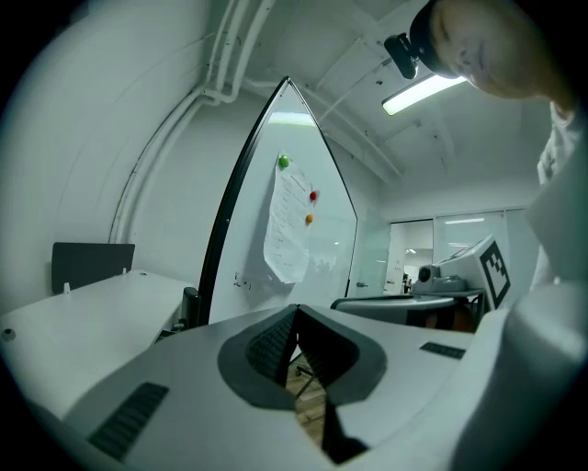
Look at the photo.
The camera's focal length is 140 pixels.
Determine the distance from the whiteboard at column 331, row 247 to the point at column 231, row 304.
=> 52.4 cm.
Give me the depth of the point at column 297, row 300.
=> 42.4 cm.
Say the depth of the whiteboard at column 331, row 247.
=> 65.3 cm.
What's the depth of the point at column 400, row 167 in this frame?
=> 247.3 cm.
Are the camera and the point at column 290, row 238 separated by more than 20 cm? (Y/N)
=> Y.
